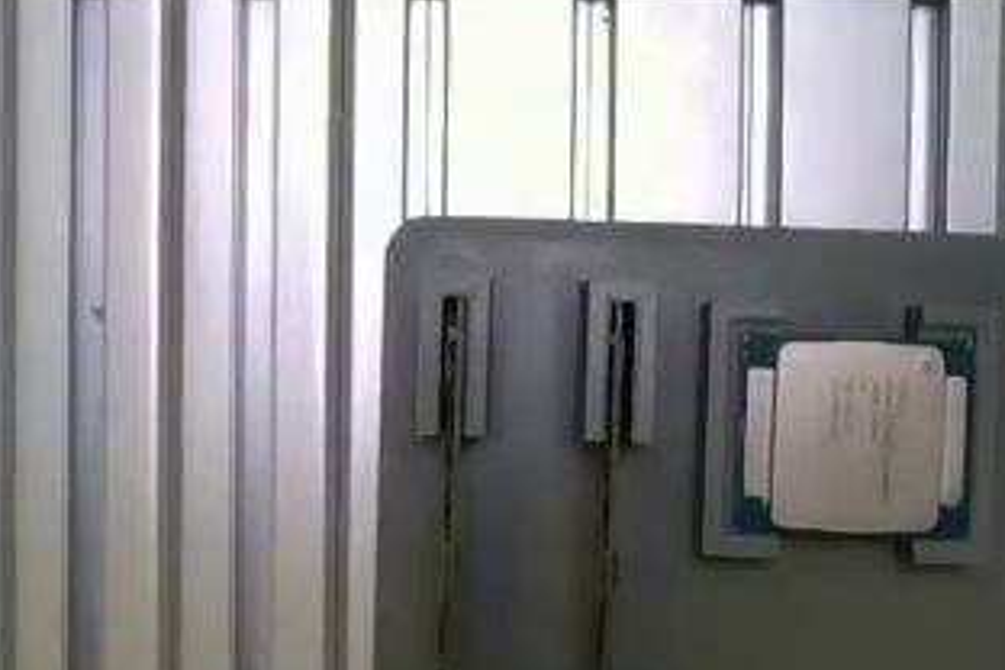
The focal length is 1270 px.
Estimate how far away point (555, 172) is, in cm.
29.9
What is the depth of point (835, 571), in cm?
29.3
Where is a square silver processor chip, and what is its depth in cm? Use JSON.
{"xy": [858, 462], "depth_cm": 27.9}
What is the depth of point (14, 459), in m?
0.30
